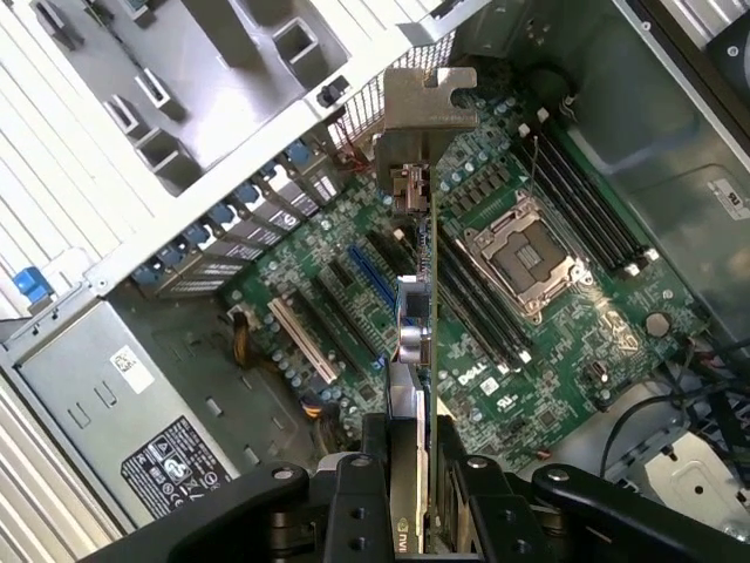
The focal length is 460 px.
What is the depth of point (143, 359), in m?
0.261
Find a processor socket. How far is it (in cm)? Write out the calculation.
Location: (519, 252)
Edges: (497, 220), (554, 297)
Size in pixels = √((554 − 497)² + (297 − 220)²) = 96 px
Physical size ≈ 8.2 cm
Depth = focal length × physical size / size in pixels = 460 × 8.2 / 96 = 39.3 cm
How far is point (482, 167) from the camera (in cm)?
39.6
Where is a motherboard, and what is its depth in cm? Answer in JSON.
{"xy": [564, 307], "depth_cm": 39.6}
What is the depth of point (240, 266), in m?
0.389
